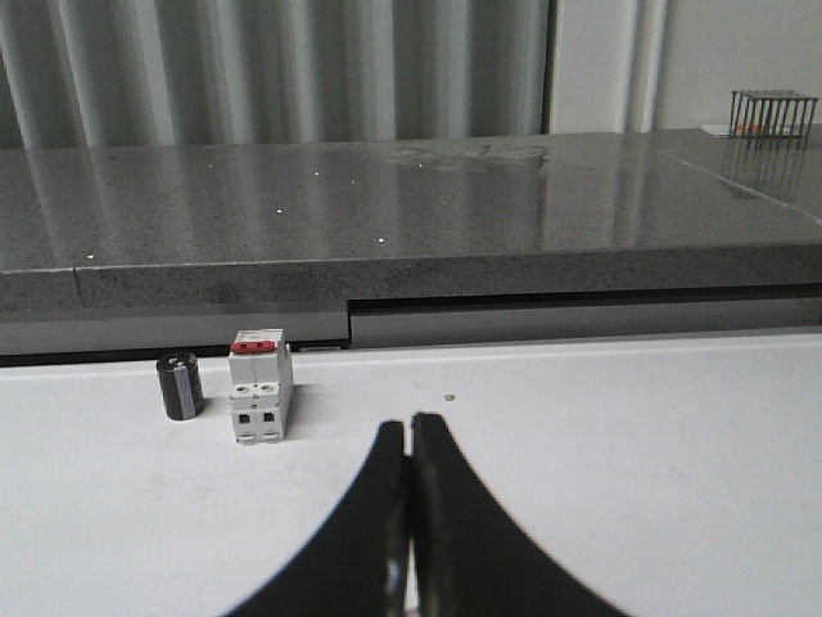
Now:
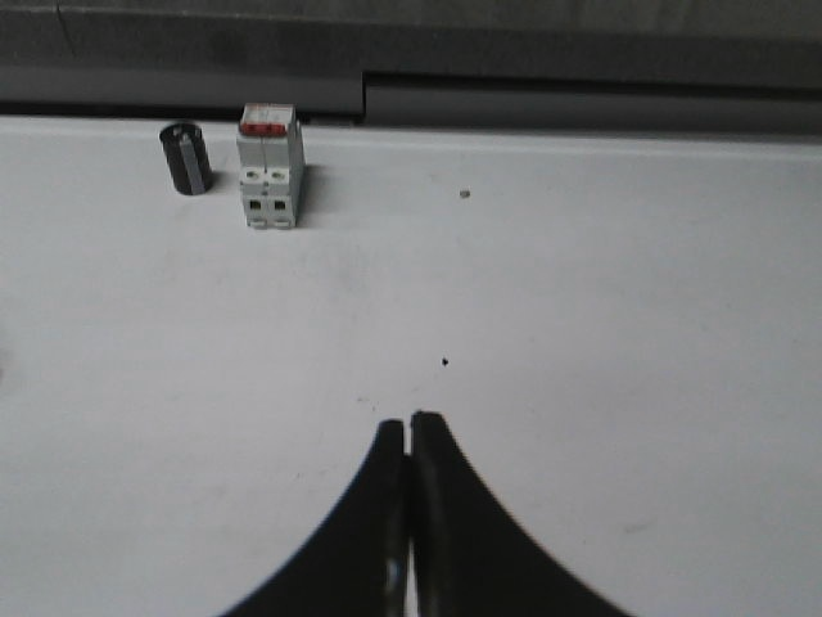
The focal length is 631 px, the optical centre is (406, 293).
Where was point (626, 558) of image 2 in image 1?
out of view
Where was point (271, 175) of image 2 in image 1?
[261, 388]
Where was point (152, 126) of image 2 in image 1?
[150, 364]
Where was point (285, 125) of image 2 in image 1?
[275, 342]
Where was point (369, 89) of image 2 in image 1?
[354, 316]
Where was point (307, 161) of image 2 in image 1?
[296, 381]
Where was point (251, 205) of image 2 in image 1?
[240, 419]
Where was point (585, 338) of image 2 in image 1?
[586, 524]
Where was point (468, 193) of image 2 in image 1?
[452, 397]
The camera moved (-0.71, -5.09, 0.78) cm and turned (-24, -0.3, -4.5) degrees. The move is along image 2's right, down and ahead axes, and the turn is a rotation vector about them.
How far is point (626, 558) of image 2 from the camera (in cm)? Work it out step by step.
In image 1: out of view, so can't triangulate
Estimated depth ~ 31.5 cm
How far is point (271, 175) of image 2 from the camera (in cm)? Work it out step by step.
In image 1: (261, 388)
Lens distortion: small
Corrected for the turn = (261, 388) rotated by (24, 0.3, 4.5) degrees = (264, 107)
Parallax in y = 107 - 175 = -68 px
Pixels from centre = 107 - 293 = -186 px
Depth = (focal length * move down - pixels from centre * move ahead) / parallax = (631 * (-5.09) - (-186) * 0.78) / (-68) = (-3211.79 - (-145.08)) / (-68) = -3066.71 / (-68) = 45.1 cm
